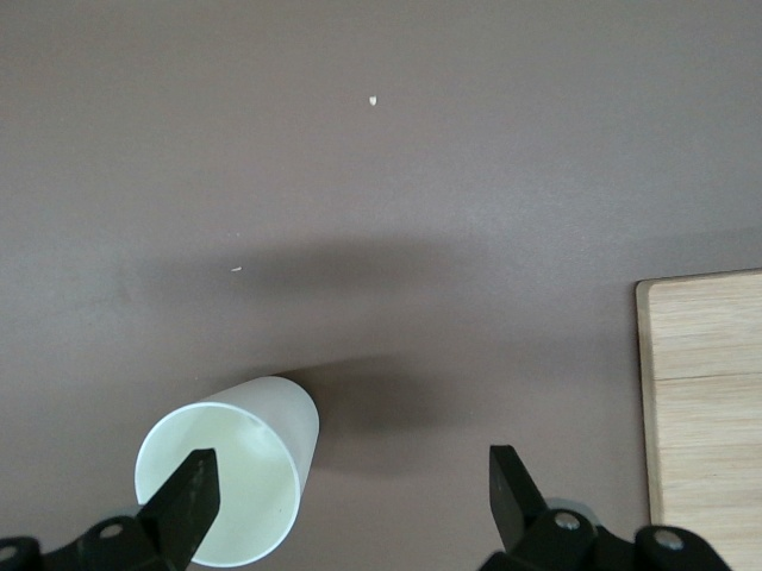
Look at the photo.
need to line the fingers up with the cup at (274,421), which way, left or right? Left
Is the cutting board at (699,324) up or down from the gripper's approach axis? Up
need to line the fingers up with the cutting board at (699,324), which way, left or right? Right
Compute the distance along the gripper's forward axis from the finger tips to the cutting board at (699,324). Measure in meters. 0.077 m
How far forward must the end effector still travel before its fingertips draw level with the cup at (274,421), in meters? 0.044 m
